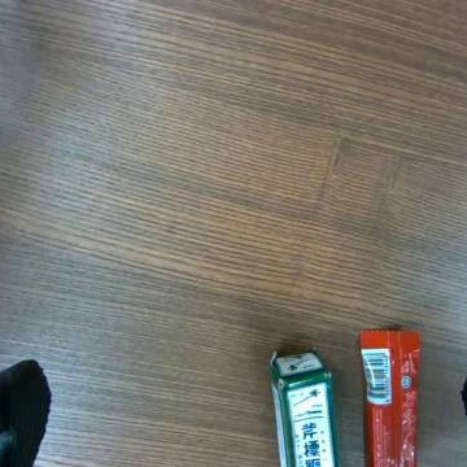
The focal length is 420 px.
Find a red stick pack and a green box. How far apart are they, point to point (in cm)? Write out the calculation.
Red stick pack: pixel (389, 345), depth ≈ 24.7 cm
Green box: pixel (302, 380), depth ≈ 22.2 cm
Difference across the image ≈ 5.5 cm
Depth difference = 24.7 - 22.2 = 2.5 cm
Total distance = √(difference across the image² + depth difference²) = √(5.5² + 2.5²) = 6.0 cm
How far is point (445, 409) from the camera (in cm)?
26.3
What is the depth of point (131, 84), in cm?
22.2
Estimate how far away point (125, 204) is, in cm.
22.9
